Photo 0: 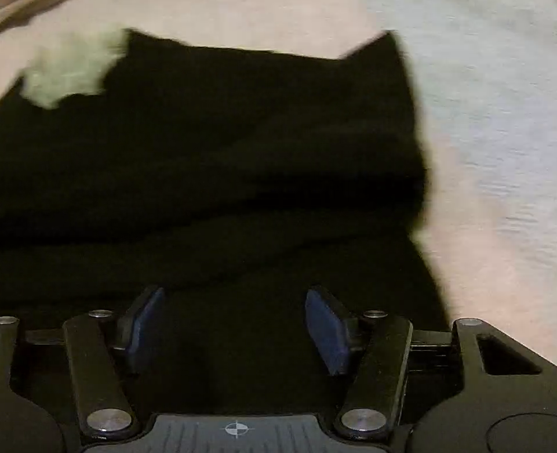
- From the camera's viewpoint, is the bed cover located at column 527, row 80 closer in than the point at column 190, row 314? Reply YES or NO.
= NO
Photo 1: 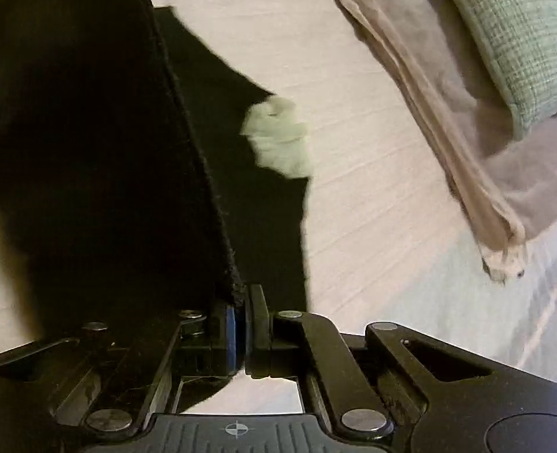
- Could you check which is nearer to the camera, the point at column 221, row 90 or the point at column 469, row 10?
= point at column 221, row 90
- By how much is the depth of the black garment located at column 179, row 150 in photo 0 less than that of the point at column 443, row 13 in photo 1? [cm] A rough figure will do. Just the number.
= 40
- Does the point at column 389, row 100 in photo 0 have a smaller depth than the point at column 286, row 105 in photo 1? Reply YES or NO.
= YES
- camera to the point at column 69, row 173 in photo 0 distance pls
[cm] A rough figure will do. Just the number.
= 27
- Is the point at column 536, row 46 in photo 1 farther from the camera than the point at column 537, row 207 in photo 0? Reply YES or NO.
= YES
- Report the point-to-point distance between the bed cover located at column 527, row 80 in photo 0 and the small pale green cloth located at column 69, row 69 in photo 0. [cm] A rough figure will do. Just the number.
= 37
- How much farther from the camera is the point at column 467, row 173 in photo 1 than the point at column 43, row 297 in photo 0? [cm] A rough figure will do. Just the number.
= 44
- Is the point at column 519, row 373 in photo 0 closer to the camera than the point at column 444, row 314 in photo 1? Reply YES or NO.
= YES
